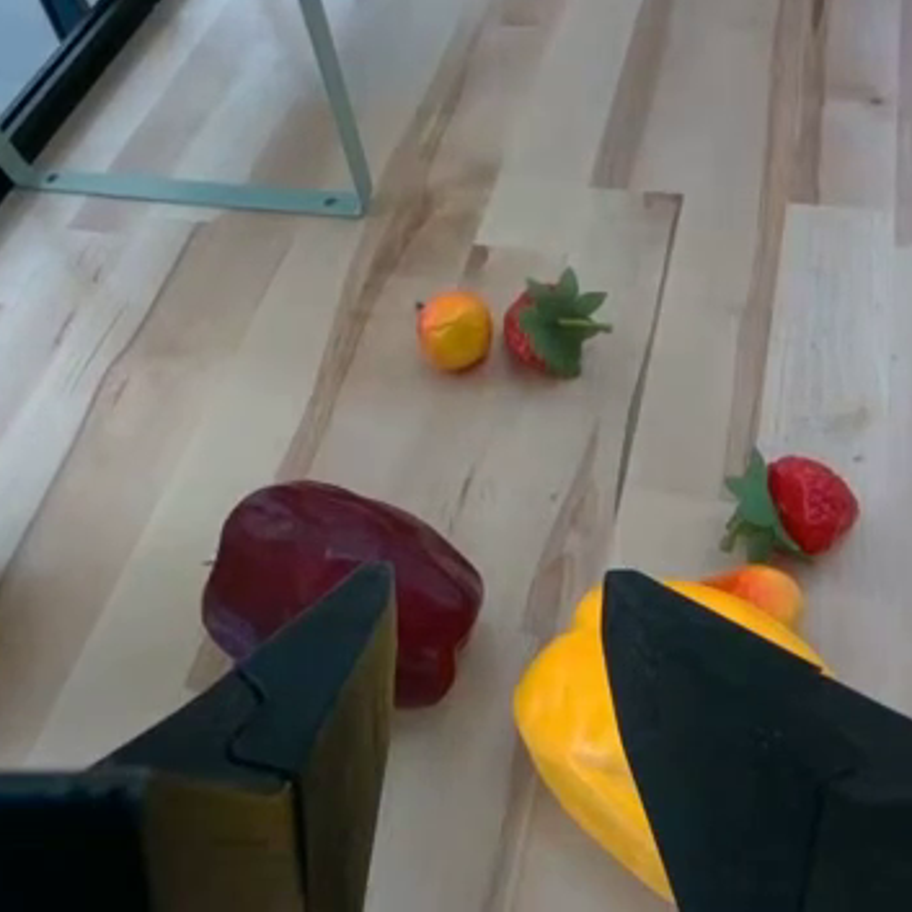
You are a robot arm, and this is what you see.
**Question:** Suppose the camera sits at the origin with axes x right, y down, z forward. Where, in m, is the yellow pepper?
**Answer:** (0.035, 0.060, 0.209)

